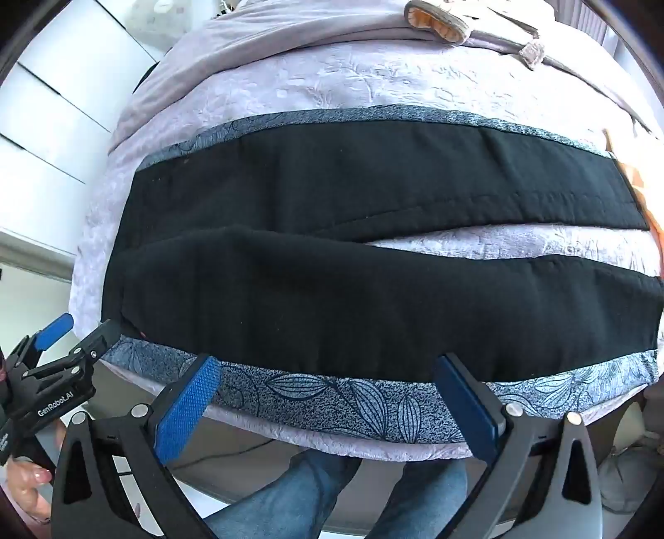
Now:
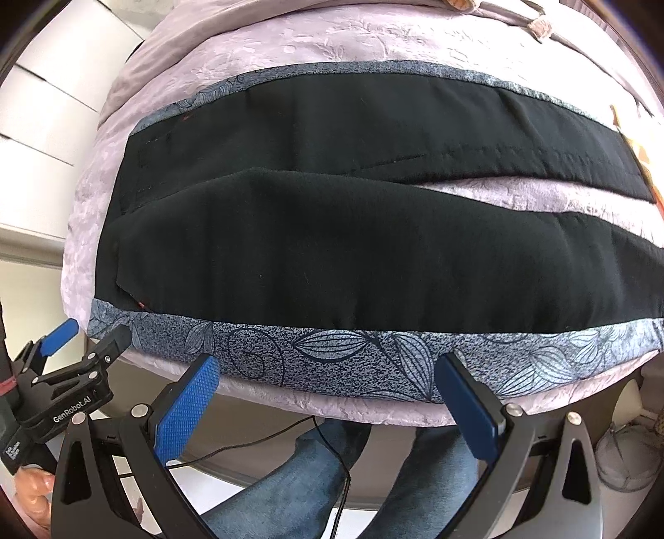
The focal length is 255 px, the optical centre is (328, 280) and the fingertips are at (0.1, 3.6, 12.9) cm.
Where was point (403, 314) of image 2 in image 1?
[361, 362]
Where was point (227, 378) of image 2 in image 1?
[214, 406]
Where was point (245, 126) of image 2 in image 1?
[236, 174]
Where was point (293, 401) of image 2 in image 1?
[269, 430]
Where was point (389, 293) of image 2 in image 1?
[347, 344]
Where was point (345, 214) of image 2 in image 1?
[312, 273]
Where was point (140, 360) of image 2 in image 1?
[141, 382]
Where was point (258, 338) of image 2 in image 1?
[238, 375]
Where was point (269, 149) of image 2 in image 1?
[254, 200]
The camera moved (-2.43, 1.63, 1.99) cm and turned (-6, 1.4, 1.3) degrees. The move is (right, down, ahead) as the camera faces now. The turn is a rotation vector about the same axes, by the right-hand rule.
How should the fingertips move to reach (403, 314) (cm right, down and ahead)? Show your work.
Same point in image 1: (361, 362)
Lens distortion: small
Without the rotation = (361, 362) rotated by (6, -1.4, -1.3) degrees = (355, 333)
Parallax in x = 355 − 403 = -48 px
Pixels from centre = 355 − 328 = 27 px
Depth = (focal length × move right − pixels from centre × move ahead) ÷ parallax = (255 × (-2.43) − 27 × 1.99) ÷ (-48) = (-619.65 − 53.73) ÷ (-48) = -673.38 ÷ (-48) = 14.0 cm
Right of the camera ≈ 4.3 cm
Down from the camera ≈ 2.0 cm
Offset = (right, down, depth) − fingertips = (4.3, 2.0, 14.0) − (0.1, 3.6, 12.9) = (4.2, -1.6, 1.1) cm
If I closed now, would that point be between the fingertips? maybe
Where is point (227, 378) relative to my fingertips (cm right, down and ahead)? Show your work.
Same point in image 1: (214, 406)
Lens distortion: too large to triangulate
Depth by eye ≈ 17.3 cm
Right of the camera ≈ -7.7 cm
Down from the camera ≈ 7.5 cm
Offset = (right, down, depth) − fingertips = (-7.7, 7.5, 17.3) − (0.1, 3.6, 12.9) = (-7.8, 3.9, 4.4) cm
If I closed now, would that point be between the fingertips? no
